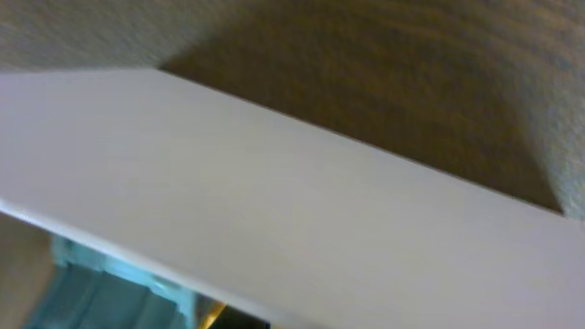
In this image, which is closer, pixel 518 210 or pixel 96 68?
pixel 518 210

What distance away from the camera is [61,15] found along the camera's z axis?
0.140 m

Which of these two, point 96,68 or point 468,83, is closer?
point 468,83

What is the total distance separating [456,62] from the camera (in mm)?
117

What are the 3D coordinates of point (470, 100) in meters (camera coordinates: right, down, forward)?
(0.069, -0.025, 0.120)

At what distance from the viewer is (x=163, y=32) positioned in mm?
133

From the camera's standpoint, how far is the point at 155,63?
13.8 cm

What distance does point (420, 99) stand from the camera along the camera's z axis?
12.3cm

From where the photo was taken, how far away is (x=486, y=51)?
0.114 meters

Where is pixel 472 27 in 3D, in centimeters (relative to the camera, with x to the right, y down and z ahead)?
(6.5, -5.0, 11.3)

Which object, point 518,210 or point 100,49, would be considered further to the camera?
point 100,49

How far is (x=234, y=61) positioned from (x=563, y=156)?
0.446 ft

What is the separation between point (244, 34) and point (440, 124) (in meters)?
0.087

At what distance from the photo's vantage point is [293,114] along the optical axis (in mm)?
134

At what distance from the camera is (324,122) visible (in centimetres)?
13.3

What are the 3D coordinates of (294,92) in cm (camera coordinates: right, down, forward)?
(0.1, -3.0, 13.1)

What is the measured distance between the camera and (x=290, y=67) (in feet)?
0.421

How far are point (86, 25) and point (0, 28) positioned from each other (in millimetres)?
47

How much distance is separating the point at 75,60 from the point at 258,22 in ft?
0.297

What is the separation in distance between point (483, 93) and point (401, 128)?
32 mm

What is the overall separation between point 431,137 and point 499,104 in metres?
0.027
